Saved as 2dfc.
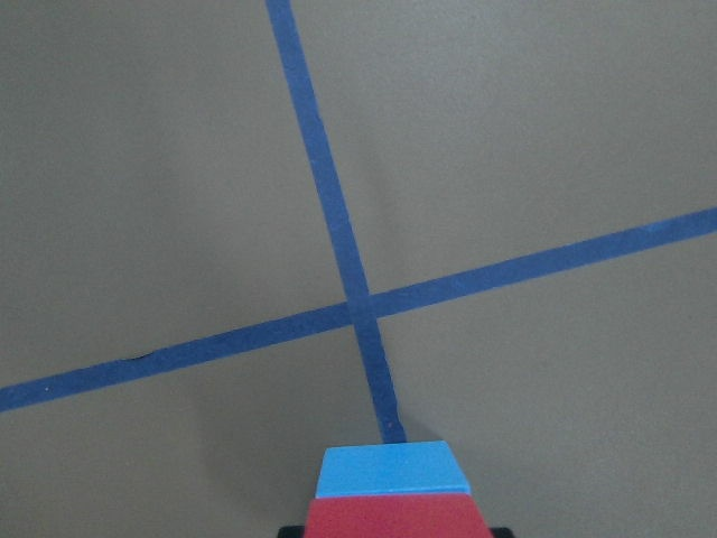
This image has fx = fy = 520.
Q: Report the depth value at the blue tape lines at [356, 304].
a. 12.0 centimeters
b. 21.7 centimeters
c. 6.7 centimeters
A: b. 21.7 centimeters
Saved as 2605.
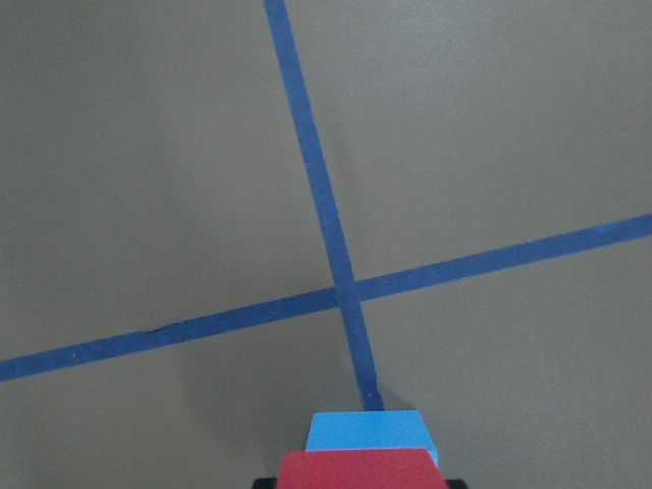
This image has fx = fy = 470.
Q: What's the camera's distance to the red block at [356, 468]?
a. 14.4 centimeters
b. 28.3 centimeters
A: a. 14.4 centimeters
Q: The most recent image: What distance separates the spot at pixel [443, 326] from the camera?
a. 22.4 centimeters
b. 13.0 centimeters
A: a. 22.4 centimeters
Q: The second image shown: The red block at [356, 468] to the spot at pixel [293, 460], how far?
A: 2.0 centimeters
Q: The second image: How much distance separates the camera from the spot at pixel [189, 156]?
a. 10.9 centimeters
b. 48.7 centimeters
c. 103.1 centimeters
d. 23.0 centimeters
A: d. 23.0 centimeters
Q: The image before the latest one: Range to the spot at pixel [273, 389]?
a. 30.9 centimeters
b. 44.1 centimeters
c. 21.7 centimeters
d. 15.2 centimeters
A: c. 21.7 centimeters
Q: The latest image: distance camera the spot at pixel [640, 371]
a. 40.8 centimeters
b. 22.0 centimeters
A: b. 22.0 centimeters
